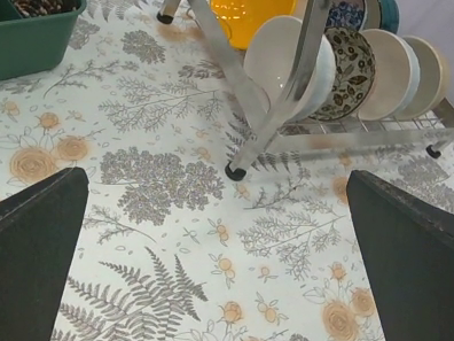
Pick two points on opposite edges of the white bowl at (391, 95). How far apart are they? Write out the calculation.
True size ≈ 10.3 cm
Opposite edges: (387, 117), (392, 34)
Size in the image = √((392 - 387)² + (117 - 34)²) = 83 px
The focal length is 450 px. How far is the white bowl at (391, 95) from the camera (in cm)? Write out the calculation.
Distance from the camera = focal length · true size / size in the image = 450 · 10.3 / 83 = 55.8 cm
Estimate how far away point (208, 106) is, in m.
0.555
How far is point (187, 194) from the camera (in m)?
0.455
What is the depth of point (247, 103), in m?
0.500
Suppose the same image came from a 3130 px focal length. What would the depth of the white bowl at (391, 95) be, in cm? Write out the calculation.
Distance from the camera = focal length · true size / size in the image = 3130 · 10.3 / 83 = 388.4 cm
